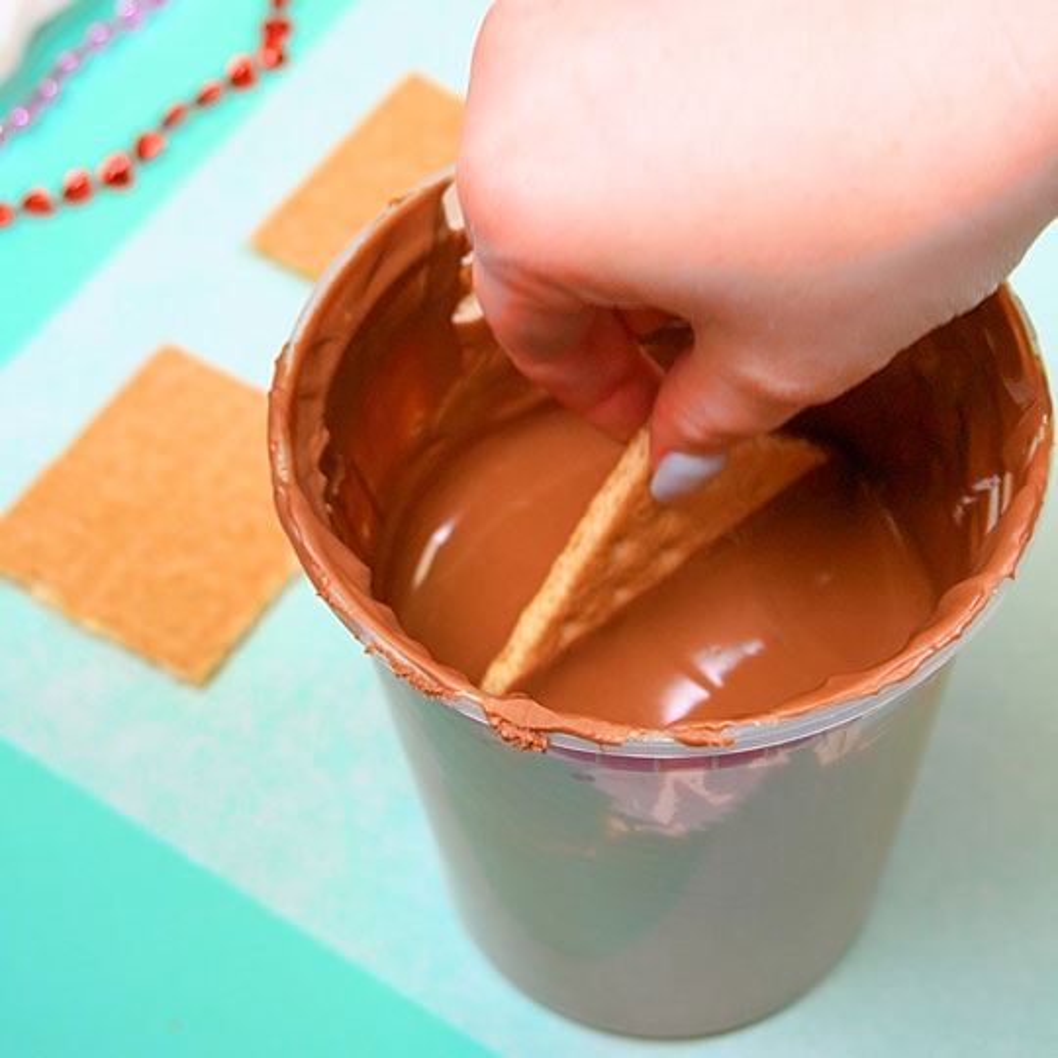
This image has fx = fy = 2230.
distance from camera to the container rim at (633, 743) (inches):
11.6
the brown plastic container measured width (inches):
4.6
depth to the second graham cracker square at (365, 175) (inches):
20.1
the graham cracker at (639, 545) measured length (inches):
2.5
